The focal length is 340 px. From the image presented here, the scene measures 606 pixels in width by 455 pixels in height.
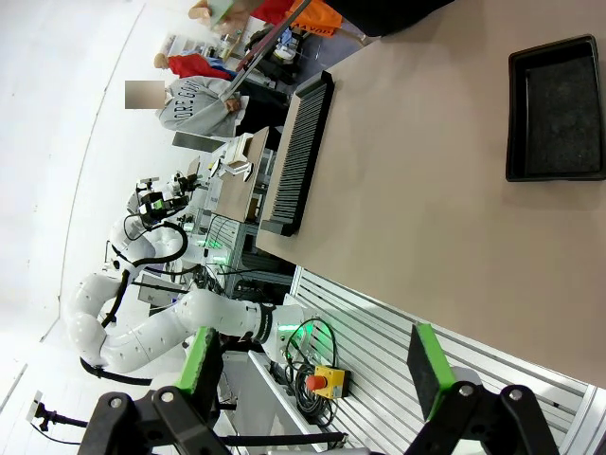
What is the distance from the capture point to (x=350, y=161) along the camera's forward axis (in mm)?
749

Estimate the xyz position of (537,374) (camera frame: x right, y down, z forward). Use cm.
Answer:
(33.6, 20.1, 38.1)

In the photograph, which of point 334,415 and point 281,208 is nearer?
point 334,415

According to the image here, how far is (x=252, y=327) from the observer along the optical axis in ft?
3.258

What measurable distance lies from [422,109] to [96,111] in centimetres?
496.2

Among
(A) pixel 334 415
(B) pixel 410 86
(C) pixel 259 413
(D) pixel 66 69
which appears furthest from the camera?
(D) pixel 66 69

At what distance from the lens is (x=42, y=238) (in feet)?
12.999

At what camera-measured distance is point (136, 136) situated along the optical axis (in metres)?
4.398

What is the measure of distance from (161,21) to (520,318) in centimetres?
559.4

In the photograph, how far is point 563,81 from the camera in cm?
30.6

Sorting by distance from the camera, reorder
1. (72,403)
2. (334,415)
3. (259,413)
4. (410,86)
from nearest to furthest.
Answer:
(410,86)
(334,415)
(259,413)
(72,403)

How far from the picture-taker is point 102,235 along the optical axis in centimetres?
441.4

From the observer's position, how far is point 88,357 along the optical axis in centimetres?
74.8

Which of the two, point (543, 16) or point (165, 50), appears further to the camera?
point (165, 50)

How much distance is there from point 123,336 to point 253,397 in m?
0.564

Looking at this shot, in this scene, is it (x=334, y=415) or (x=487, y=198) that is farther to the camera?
(x=334, y=415)

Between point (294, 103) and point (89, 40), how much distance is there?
468.9cm

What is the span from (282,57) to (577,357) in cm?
397.5

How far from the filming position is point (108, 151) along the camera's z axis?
4245 millimetres

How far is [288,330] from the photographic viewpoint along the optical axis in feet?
3.330

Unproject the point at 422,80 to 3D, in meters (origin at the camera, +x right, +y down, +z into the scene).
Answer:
(0.223, -0.292, 0.572)

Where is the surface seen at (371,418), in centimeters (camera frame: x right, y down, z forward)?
(15.5, 42.3, 69.9)

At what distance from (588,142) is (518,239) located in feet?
0.482
